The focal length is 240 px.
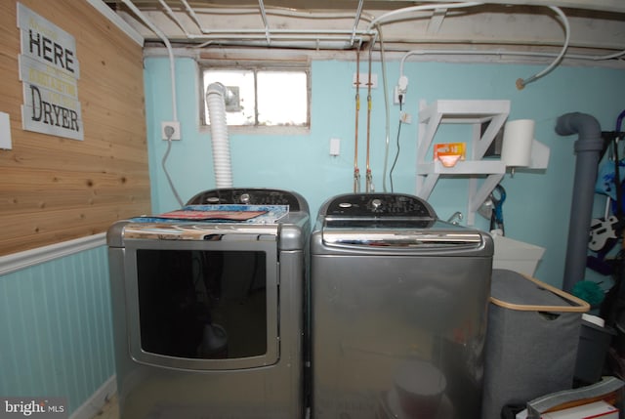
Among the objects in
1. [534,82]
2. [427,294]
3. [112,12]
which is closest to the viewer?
[427,294]

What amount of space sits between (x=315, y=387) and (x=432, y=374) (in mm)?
439

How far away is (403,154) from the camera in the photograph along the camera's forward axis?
1.66m

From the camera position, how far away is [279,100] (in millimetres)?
1698

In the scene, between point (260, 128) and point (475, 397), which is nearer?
point (475, 397)

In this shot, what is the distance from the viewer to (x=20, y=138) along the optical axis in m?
0.92

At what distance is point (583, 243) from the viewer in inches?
61.5

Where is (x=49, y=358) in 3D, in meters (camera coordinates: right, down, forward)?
(-1.13, 0.64, 1.03)

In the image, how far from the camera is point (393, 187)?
1.68 m

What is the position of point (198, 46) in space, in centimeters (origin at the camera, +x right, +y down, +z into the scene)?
(-76, -109, 160)

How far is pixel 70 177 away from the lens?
1.10 meters

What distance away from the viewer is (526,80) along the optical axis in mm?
1587

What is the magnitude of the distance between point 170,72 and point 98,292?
4.64ft

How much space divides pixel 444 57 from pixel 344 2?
0.76 meters

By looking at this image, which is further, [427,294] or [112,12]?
[112,12]

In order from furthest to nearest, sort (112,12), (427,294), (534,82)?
(534,82)
(112,12)
(427,294)

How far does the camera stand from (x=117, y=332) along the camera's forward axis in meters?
0.88

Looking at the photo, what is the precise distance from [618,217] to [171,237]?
268 centimetres

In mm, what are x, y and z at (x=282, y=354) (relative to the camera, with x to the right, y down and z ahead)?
(-108, 522, 863)

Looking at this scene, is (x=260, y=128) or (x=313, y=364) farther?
(x=260, y=128)

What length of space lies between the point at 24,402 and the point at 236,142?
5.04ft

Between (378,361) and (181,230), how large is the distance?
2.83 ft

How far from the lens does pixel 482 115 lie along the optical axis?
1.47m
